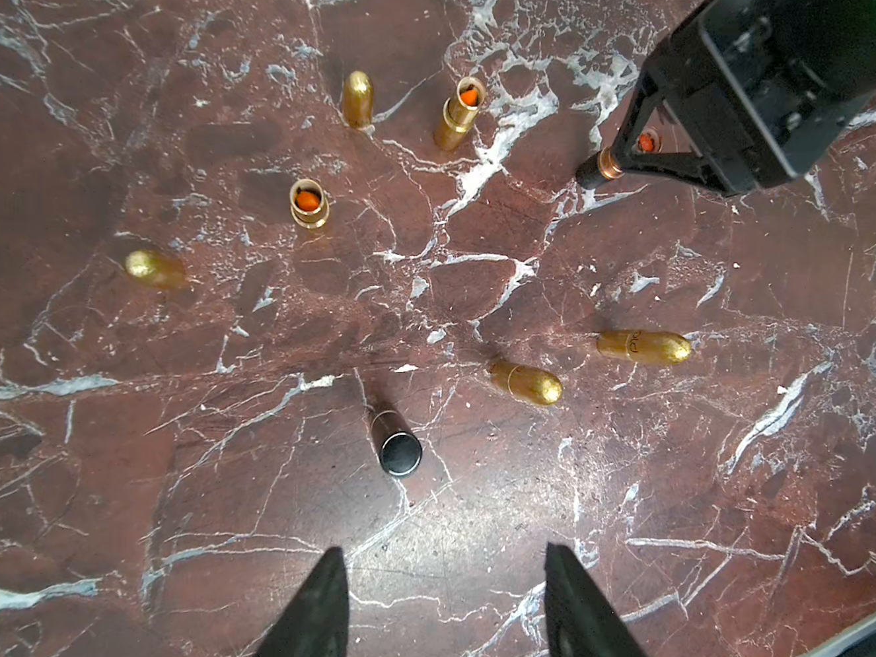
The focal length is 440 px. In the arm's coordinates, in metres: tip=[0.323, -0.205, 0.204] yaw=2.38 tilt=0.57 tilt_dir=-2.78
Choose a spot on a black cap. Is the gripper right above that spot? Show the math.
Black cap: at (401, 451)
Spot straight below the gripper: (383, 443)
Error right in the picture ≈ 0.008 m
Error up in the picture ≈ -0.004 m
Picture right, in the arm's axes = (cos(yaw), sin(yaw)) = (cos(2.38), sin(2.38)) = (-0.724, 0.690)
Picture up, in the arm's axes = (-sin(yaw), cos(yaw)) = (-0.690, -0.724)
Move = error right × picture right + error up × picture up = 0.008 × (-0.724, 0.690) + (-0.004) × (-0.690, -0.724) = (-0.003, 0.008) m
New position = tip + move = (0.323, -0.205) + (-0.003, 0.008) = (0.320, -0.197) m
Distance to move = √((-0.003)² + 0.008²) = 0.009 m
Lined up (within 0.02 m)? 0.009 < 0.02, so yes
